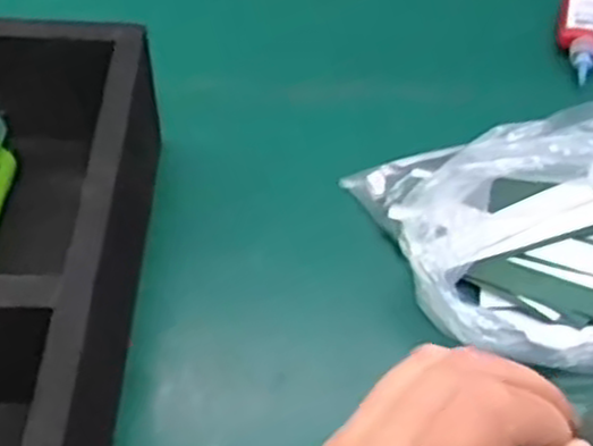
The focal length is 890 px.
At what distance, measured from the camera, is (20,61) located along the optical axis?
70.4 centimetres

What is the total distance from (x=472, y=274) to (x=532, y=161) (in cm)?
9.7

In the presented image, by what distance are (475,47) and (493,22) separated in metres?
0.06

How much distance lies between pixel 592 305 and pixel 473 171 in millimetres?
135

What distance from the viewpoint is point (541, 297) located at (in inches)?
26.00

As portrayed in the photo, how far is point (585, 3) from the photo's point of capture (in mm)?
934

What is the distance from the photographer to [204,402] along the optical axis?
61.7 cm

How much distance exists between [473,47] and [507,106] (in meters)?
0.12

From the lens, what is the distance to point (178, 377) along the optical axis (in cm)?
63.7

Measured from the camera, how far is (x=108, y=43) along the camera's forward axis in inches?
27.48

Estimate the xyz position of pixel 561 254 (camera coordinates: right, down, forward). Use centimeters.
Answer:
(20.6, 2.5, 67.9)

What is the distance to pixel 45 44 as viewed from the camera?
2.292 ft

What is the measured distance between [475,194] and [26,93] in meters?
0.36

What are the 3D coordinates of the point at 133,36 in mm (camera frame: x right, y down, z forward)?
(-126, -143, 716)

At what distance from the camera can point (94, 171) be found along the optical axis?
0.60m

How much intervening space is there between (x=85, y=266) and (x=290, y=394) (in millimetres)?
177

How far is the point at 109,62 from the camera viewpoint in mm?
695

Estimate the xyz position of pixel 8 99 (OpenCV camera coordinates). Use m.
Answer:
(-0.223, -0.094, 0.715)
